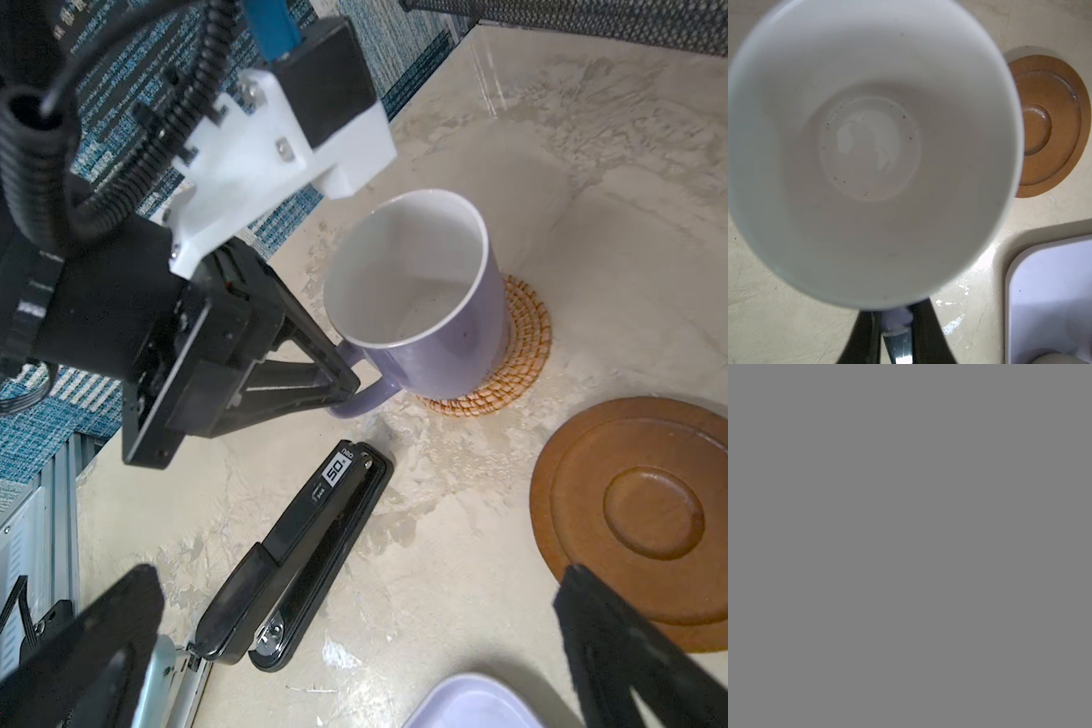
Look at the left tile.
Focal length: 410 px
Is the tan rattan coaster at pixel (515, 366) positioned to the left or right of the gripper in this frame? right
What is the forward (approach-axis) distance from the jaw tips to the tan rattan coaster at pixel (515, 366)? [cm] around 17.6 cm
